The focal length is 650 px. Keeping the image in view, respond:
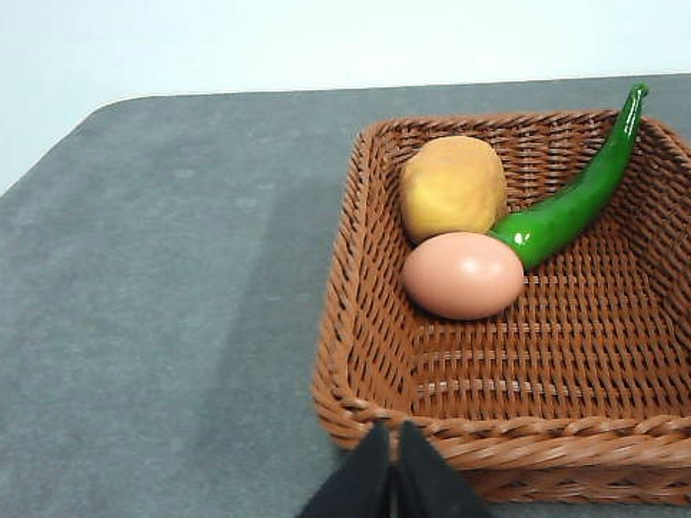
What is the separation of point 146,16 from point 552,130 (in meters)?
0.45

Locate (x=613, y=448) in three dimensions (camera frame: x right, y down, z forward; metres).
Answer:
(0.079, 0.056, 0.186)

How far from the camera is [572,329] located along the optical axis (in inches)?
12.42

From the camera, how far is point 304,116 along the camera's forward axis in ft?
2.14

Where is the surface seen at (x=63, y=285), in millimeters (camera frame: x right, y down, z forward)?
(-167, 16, 403)

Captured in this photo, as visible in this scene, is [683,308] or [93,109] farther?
[93,109]

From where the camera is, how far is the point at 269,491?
0.26 metres

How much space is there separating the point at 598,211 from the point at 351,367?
220 mm

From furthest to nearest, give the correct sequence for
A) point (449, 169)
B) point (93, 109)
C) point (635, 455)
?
point (93, 109) > point (449, 169) > point (635, 455)

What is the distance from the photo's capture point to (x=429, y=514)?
0.280ft

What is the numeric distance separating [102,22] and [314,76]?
21.5cm

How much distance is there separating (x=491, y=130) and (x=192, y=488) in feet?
0.94

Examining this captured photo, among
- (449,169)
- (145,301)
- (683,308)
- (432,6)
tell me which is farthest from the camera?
(432,6)

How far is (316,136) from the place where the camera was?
0.60 metres

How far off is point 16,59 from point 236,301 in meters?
0.48

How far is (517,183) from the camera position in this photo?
1.416ft

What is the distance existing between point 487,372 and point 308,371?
0.286 feet

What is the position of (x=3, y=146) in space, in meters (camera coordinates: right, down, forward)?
(-0.370, -0.121, 0.746)

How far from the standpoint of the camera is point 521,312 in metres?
0.33

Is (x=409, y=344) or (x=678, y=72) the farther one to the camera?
(x=678, y=72)

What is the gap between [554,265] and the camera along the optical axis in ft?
1.21

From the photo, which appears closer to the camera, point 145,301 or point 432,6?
point 145,301

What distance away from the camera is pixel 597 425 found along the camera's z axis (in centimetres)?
19.1
